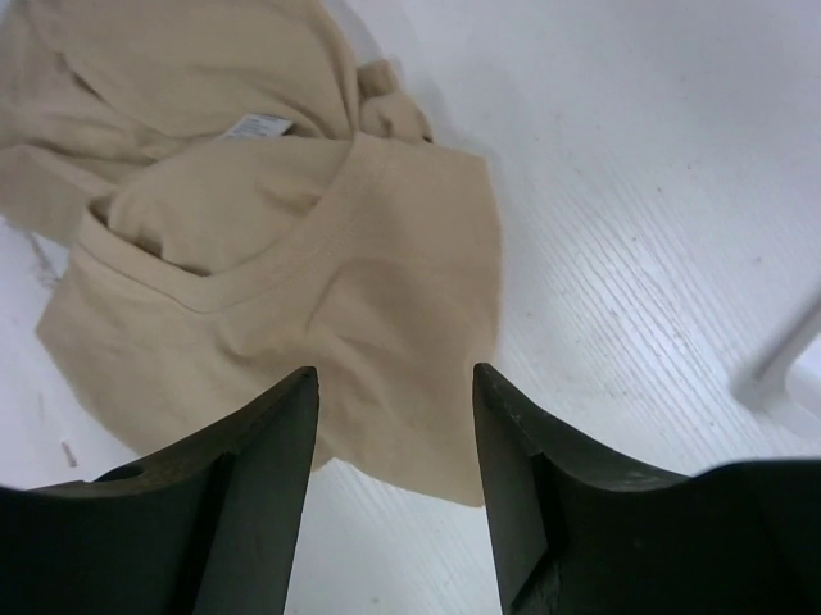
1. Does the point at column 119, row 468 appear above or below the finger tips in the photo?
Below
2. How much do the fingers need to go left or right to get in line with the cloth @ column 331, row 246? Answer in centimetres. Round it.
3 cm to the left
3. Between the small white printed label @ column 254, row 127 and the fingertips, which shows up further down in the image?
The fingertips
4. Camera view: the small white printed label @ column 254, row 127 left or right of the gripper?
Left
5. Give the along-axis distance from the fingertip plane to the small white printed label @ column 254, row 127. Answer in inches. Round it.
6 in
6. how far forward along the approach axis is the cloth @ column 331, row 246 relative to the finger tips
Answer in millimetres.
89 mm
